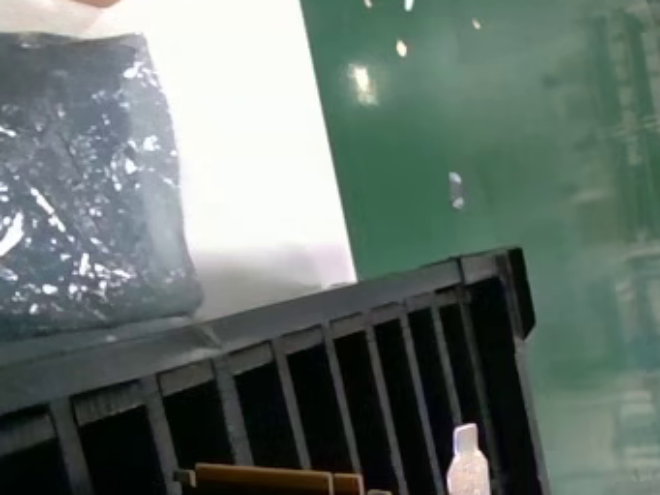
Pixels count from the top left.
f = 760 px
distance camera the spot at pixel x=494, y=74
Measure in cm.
The spot at pixel x=494, y=74 sits about 289.3 cm away.
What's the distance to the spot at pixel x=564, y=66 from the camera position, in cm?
It's 359.1 cm away.
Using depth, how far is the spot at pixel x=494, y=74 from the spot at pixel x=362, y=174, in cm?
~108.9 cm
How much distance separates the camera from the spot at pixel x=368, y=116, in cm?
Somewhere near 214.2 cm.
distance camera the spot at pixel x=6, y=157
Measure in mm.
Its depth is about 403 mm.
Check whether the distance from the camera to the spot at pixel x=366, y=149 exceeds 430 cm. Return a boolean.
False
